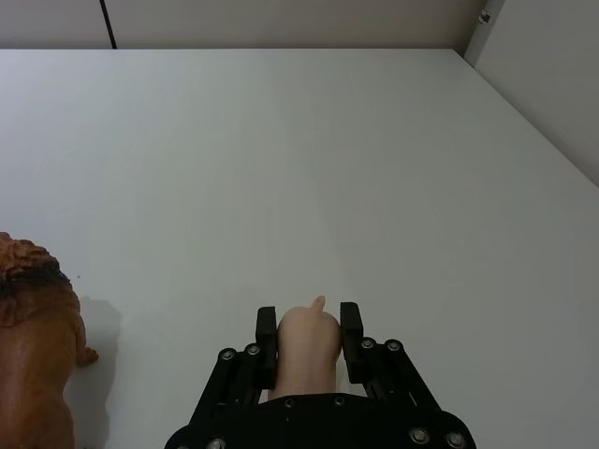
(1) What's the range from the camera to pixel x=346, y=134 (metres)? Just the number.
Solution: 0.337
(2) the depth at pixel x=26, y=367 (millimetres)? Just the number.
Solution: 135
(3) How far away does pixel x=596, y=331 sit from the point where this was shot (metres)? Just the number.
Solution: 0.229
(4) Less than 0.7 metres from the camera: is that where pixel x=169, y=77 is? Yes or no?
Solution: Yes
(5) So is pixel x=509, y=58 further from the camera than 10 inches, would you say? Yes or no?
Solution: Yes
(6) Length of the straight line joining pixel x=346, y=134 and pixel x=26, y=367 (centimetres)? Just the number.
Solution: 28.3
